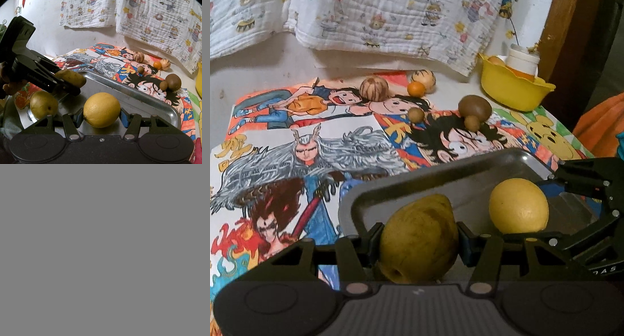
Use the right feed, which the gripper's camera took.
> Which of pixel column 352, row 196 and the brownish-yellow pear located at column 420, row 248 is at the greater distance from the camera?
pixel column 352, row 196
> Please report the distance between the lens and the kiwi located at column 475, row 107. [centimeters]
35.1
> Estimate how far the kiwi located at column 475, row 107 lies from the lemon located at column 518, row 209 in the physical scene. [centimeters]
24.0
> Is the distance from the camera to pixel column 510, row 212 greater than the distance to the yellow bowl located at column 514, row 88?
nope
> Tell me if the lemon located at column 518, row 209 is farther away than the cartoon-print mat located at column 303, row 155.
nope
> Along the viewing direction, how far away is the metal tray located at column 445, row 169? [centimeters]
24.3
